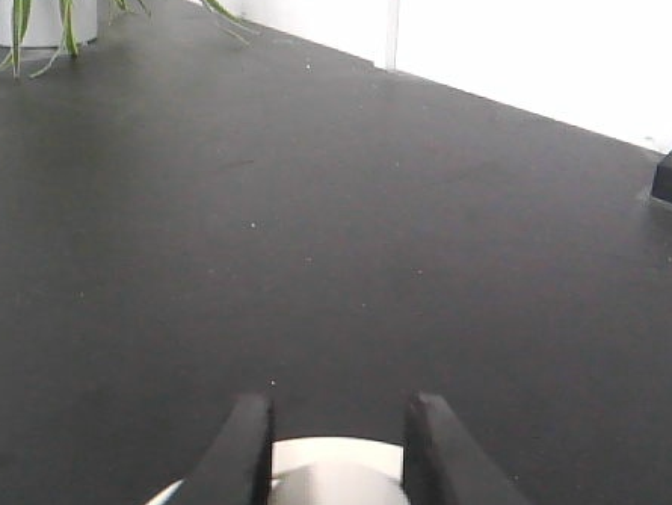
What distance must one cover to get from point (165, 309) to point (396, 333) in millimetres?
115

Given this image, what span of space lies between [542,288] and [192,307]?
0.183 m

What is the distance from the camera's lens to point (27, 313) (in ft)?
1.176

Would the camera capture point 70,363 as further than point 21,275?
No

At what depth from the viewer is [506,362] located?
0.326 m

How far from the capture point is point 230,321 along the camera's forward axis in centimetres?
35.4

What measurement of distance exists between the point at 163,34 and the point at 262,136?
20.17 inches

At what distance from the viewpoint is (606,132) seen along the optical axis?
64.2 cm

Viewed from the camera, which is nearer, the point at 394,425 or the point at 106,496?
the point at 106,496

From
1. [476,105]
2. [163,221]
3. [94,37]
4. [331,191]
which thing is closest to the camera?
[163,221]

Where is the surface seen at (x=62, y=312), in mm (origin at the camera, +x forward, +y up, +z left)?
(360, -29, 134)

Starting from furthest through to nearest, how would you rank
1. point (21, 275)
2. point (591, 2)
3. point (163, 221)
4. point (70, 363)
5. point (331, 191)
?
1. point (591, 2)
2. point (331, 191)
3. point (163, 221)
4. point (21, 275)
5. point (70, 363)

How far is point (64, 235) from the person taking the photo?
0.443 m

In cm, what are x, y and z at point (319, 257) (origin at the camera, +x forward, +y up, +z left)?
(41.9, -0.3, 0.9)

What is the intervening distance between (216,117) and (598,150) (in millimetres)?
337

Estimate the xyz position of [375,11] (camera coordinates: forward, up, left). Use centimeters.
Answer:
(89.4, 29.1, -4.8)

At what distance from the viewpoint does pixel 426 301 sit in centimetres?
37.5

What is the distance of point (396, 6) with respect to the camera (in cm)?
85.7

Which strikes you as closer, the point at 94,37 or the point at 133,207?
the point at 133,207

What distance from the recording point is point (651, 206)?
49.2 centimetres

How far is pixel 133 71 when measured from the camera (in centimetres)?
84.3

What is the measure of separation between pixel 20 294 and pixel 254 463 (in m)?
0.322

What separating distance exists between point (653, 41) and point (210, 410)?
478 mm
